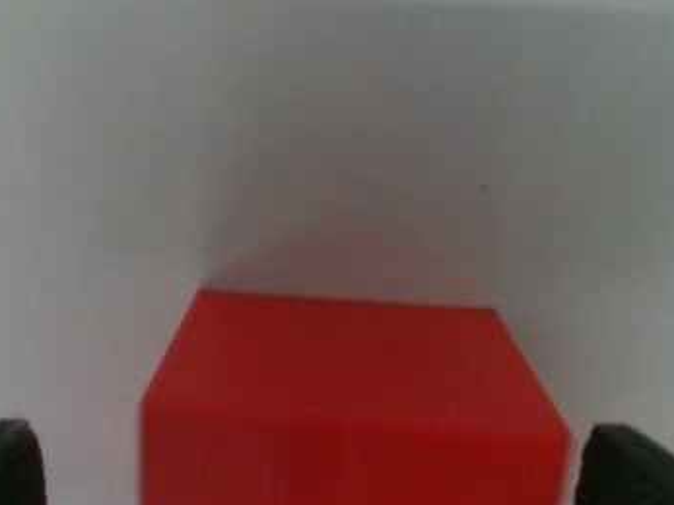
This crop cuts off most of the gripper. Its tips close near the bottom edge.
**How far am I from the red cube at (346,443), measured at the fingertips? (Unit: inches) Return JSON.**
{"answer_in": 0.4}

